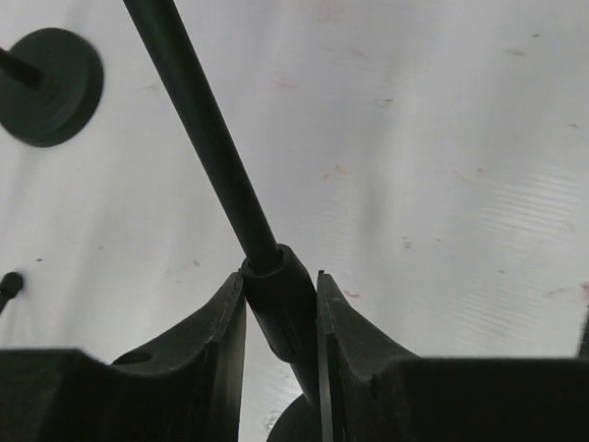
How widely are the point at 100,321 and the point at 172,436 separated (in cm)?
30.2

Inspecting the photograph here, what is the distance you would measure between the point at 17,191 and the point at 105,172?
9.3 cm

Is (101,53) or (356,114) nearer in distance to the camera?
(356,114)

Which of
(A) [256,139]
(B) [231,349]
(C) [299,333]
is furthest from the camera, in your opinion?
(A) [256,139]

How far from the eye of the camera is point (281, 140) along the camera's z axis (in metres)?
0.31

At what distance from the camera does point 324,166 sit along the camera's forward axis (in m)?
0.30

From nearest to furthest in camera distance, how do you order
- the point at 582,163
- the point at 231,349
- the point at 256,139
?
1. the point at 231,349
2. the point at 582,163
3. the point at 256,139

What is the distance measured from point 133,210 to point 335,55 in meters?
0.20

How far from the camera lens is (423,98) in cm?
29.0

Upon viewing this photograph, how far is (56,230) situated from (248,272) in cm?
28.9

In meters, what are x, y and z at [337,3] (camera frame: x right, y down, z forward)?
(0.034, -0.173, 0.320)

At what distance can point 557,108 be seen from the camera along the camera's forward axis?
0.27 m

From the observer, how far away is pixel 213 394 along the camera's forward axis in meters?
0.08

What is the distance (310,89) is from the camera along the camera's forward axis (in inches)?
12.31

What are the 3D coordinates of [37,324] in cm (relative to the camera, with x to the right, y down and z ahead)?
(-21.9, 8.8, 33.7)

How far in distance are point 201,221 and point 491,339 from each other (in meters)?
0.22

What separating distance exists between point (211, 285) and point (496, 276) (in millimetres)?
203

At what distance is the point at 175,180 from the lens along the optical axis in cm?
32.8

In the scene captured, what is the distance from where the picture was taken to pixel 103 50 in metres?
0.37

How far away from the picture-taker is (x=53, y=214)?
0.35m

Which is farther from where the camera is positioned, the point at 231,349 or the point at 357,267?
the point at 357,267

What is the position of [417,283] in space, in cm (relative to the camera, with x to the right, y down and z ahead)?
(8.4, 4.3, 26.9)

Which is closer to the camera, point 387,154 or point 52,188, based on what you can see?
point 387,154
